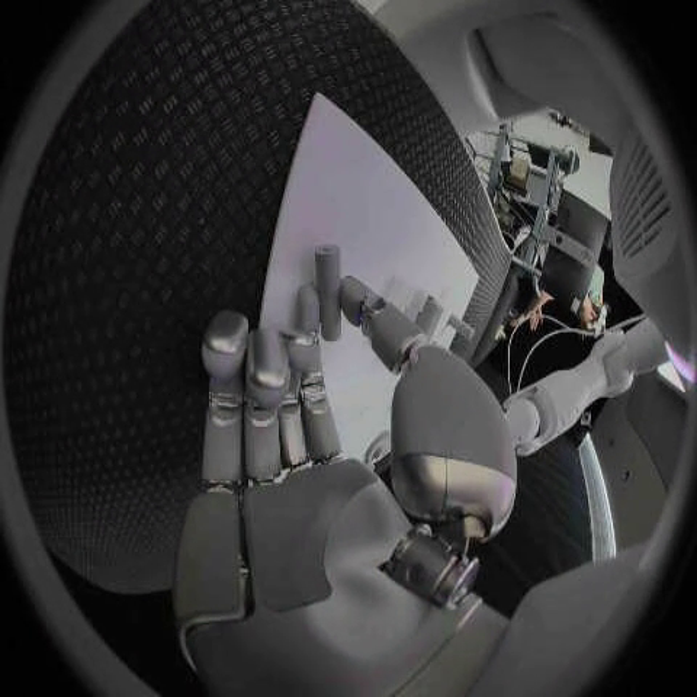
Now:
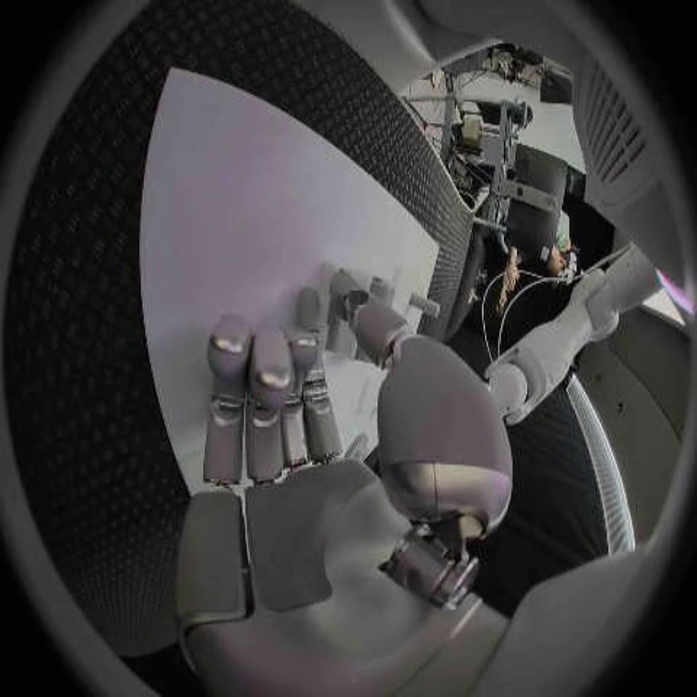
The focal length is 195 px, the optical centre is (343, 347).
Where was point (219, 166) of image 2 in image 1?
[348, 177]
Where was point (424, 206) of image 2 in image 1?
[468, 237]
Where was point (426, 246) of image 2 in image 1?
[466, 274]
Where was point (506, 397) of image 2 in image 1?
[518, 428]
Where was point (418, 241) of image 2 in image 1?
[460, 269]
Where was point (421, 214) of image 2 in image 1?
[465, 243]
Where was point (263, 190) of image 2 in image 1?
[371, 205]
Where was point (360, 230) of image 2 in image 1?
[424, 251]
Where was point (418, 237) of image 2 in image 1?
[463, 266]
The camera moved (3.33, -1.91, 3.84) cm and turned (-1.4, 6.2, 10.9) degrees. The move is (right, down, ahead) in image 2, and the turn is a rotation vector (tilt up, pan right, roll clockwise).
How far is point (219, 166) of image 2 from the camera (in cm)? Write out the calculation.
In image 1: (348, 177)
Lens distortion: too large to triangulate
Depth ≈ 6.5 cm
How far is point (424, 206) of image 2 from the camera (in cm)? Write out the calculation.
In image 1: (468, 237)
Lens distortion: too large to triangulate
Depth ≈ 23.0 cm
